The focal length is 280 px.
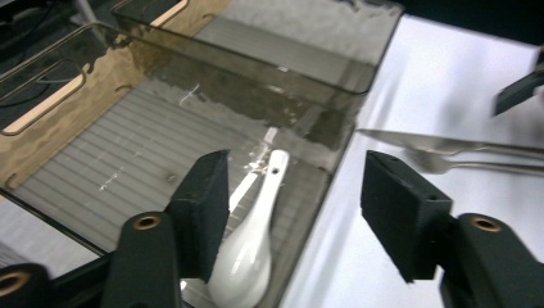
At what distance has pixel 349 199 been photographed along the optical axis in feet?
0.81

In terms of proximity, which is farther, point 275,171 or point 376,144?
point 376,144

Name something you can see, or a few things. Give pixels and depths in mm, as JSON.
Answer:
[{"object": "wooden board", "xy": [71, 122], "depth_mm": 270}, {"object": "white ceramic spoon", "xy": [253, 238], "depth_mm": 211}]

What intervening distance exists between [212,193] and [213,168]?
0.036 ft

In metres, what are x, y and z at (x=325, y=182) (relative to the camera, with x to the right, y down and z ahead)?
(0.048, 0.026, 0.254)

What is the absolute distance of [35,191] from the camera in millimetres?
241

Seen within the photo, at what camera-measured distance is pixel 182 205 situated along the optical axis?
0.229 feet

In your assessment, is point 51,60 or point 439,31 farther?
point 439,31

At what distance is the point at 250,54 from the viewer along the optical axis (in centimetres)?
36.5

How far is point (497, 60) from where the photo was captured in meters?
0.36

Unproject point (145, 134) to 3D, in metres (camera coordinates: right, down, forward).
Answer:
(-0.127, -0.020, 0.278)

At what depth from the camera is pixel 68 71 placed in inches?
10.09

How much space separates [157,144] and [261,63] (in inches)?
5.09

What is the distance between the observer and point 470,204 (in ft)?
0.81

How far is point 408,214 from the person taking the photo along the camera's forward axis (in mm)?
74

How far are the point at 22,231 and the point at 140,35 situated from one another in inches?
7.59

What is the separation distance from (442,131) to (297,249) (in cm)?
20.4

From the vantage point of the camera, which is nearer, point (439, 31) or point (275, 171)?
point (275, 171)
